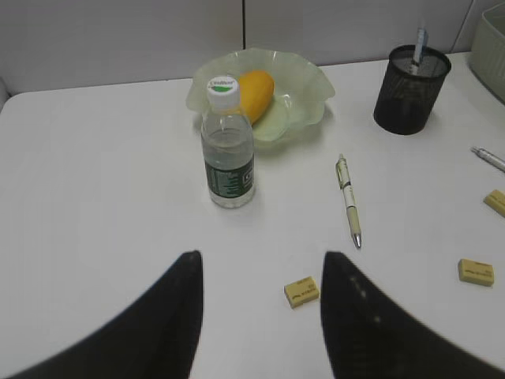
A ruler laid along the small yellow eraser at (x=302, y=291) would read about 33 millimetres.
